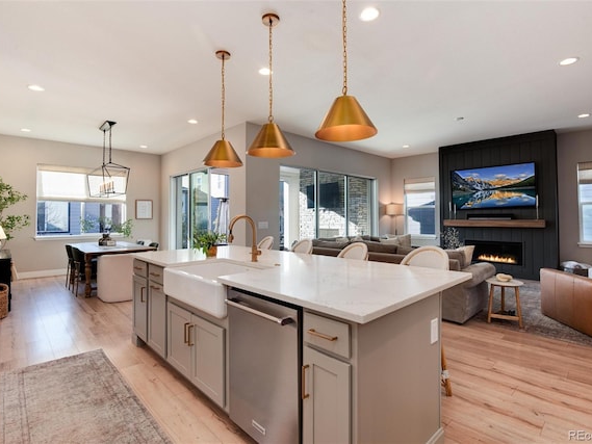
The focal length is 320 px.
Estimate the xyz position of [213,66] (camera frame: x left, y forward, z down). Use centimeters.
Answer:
(88, 345, -169)

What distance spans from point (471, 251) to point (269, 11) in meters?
3.51

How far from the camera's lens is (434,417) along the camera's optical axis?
5.61ft

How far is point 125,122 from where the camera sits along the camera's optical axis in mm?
5523

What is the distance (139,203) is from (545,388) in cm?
827

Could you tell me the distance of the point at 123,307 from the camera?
4.53 m

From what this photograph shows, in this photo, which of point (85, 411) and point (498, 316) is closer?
point (85, 411)

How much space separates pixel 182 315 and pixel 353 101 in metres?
1.87

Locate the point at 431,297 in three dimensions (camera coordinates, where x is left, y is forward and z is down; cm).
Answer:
(-72, 167, 40)

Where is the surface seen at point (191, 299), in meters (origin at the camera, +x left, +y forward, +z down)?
(0.68, 2.10, 0.51)

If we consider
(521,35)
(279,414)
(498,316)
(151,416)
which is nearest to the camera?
(279,414)

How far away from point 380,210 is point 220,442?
7.47 meters

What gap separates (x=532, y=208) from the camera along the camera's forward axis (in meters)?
6.37

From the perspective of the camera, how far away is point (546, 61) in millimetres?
3329

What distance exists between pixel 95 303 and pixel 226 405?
3.75 m

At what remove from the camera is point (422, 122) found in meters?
5.56

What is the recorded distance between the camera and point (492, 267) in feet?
13.6

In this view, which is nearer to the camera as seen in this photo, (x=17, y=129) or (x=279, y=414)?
(x=279, y=414)

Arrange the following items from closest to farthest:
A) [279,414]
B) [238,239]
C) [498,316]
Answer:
[279,414]
[498,316]
[238,239]

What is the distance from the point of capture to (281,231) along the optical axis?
6.34 m

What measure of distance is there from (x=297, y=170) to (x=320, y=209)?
3.54ft

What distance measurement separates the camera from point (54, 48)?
3.10m

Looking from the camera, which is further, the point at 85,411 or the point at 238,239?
the point at 238,239
